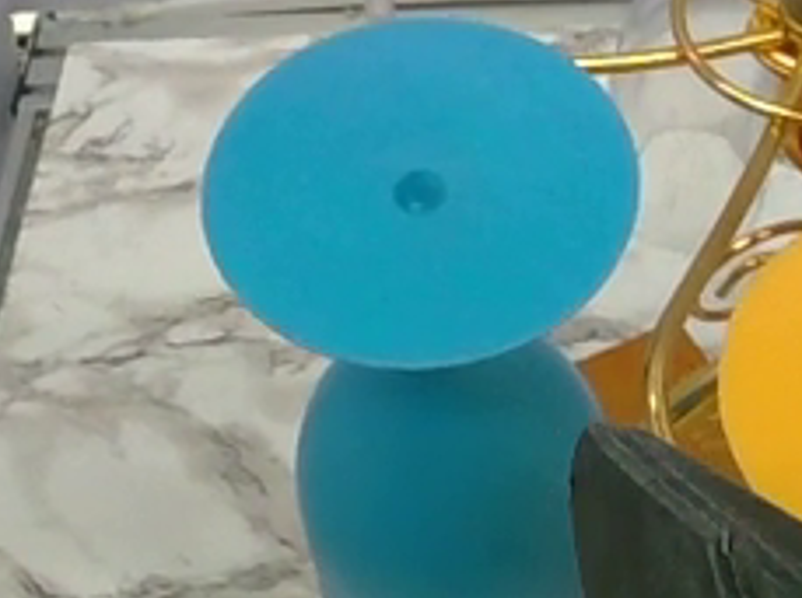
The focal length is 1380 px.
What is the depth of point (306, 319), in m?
0.227
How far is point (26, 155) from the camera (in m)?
0.750
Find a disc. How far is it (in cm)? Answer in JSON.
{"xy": [422, 183], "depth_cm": 24.3}
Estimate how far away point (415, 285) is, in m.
0.227
